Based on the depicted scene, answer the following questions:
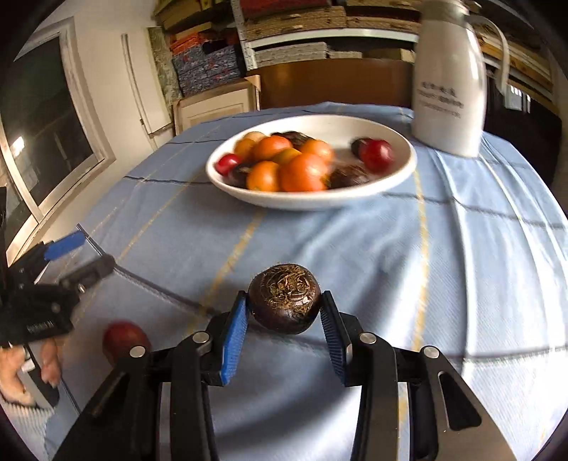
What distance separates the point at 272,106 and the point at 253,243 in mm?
1145

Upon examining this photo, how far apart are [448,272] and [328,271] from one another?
10.0 cm

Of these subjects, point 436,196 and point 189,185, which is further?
point 189,185

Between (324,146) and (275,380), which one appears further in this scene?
(324,146)

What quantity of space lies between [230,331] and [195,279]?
4.26 inches

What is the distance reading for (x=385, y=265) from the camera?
15.4cm

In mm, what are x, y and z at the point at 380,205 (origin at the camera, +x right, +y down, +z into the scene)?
(95, -37, 203)

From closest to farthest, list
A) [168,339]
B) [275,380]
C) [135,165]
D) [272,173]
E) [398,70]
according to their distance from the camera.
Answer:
[275,380] < [168,339] < [272,173] < [398,70] < [135,165]

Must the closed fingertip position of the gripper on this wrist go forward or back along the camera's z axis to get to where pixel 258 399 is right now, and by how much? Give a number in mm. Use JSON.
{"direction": "back", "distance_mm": 26}

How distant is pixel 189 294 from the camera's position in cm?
16.6

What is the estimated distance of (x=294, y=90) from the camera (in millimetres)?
960

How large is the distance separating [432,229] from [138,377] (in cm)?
22.7

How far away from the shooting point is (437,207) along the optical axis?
18.6cm

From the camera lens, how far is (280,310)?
10.7cm

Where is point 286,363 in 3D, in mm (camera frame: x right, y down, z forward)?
(0, 74, 118)

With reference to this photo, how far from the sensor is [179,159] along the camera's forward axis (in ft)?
1.305

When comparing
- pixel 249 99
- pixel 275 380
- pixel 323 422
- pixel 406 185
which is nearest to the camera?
pixel 323 422

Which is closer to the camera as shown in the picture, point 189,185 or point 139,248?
point 139,248

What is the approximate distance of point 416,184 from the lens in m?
0.217

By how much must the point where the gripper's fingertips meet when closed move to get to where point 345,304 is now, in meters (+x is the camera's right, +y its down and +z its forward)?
(0.040, 0.006, 0.011)

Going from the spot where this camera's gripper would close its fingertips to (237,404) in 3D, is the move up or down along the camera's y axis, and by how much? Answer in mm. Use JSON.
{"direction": "down", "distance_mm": 61}

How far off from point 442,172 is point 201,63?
5.066 ft

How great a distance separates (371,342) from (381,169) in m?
0.200

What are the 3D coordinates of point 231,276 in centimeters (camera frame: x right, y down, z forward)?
(-4.4, 2.8, 17.3)

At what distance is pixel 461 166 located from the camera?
237 millimetres

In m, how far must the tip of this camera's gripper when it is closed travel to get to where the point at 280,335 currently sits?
0.025

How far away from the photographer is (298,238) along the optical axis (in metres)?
0.189
